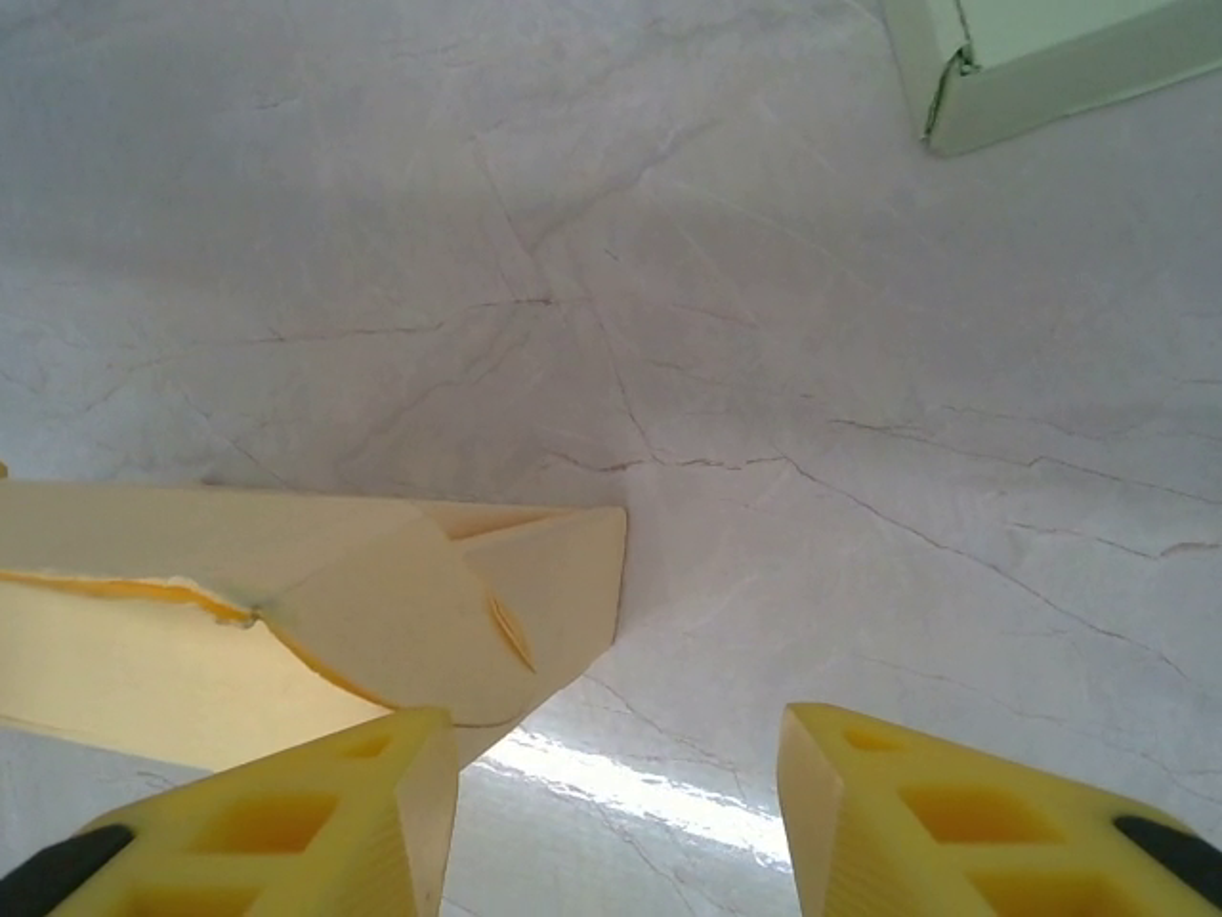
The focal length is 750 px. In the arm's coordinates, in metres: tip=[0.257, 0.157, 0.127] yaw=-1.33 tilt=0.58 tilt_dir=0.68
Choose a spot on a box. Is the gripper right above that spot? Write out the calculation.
Box: pixel (990, 67)
Spot straight below the gripper: (727, 611)
Gap right in the picture ~ 0.062 m
Gap up in the picture ~ 0.118 m
Picture right, in the arm's axes = (cos(yaw), sin(yaw)) = (cos(-1.33), sin(-1.33)) = (0.238, -0.971)
Picture up, in the arm's axes = (-sin(yaw), cos(yaw)) = (0.971, 0.238)
Move = gap right * picture right + gap up * picture up = 0.062 * (0.238, -0.971) + 0.118 * (0.971, 0.238) = (0.129, -0.032) m
New position = tip + move = (0.257, 0.157) + (0.129, -0.032) = (0.386, 0.125) m
Length of the move = sqrt(0.129**2 + (-0.032)**2) = 0.133 m
Lined up (within 0.02 m)? 0.133 >= 0.02, so no
